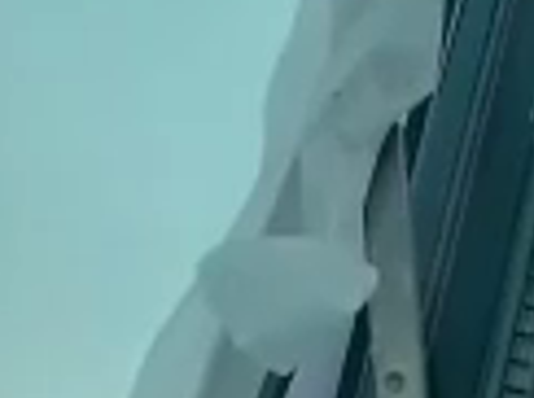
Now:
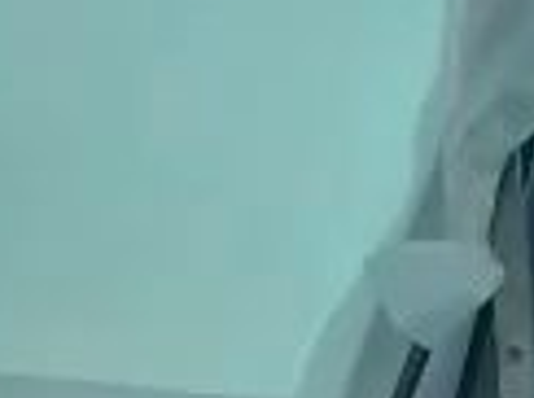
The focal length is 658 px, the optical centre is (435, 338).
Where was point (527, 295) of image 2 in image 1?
[411, 306]
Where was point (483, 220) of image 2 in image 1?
[353, 211]
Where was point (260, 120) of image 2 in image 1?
[40, 68]
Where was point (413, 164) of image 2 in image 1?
[264, 139]
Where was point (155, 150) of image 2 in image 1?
out of view
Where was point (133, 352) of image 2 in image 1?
out of view
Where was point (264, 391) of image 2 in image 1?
out of view
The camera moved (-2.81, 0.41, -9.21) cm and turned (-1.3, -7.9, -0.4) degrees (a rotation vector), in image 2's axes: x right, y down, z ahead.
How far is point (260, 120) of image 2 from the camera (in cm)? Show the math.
In image 1: (40, 68)
Lens distortion: too large to triangulate
Depth ≈ 33.1 cm
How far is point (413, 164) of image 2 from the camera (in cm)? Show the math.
In image 1: (264, 139)
Lens distortion: too large to triangulate
Depth ≈ 43.3 cm
